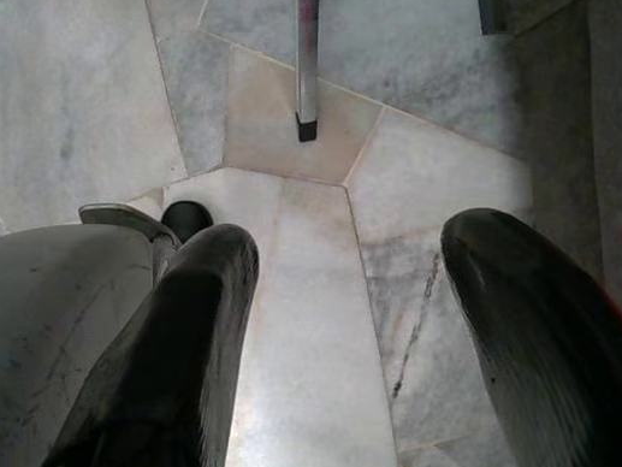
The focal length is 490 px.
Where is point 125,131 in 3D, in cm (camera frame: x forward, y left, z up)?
(58.0, 22.5, 12.3)

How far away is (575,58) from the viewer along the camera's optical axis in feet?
1.457

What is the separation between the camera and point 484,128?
633 mm

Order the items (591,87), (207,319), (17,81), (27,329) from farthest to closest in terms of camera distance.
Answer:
(17,81)
(591,87)
(27,329)
(207,319)

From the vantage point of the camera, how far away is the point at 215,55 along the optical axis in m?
0.585

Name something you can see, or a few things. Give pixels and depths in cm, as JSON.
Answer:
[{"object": "metal leg", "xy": [306, 51], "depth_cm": 46.8}]

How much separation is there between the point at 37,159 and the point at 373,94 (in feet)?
1.371

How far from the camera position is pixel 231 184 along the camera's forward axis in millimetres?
599

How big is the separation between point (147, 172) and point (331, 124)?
23.4 cm

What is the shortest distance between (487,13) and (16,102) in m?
0.571

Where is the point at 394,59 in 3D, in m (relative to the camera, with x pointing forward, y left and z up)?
(0.611, -0.102, 0.215)

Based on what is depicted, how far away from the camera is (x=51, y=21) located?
1.836ft

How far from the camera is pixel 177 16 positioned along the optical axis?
1.889 ft

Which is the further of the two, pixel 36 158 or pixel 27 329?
pixel 36 158

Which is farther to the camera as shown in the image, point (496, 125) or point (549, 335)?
point (496, 125)

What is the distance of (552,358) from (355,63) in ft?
1.919

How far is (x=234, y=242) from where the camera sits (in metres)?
0.092

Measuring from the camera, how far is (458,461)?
66.5 cm
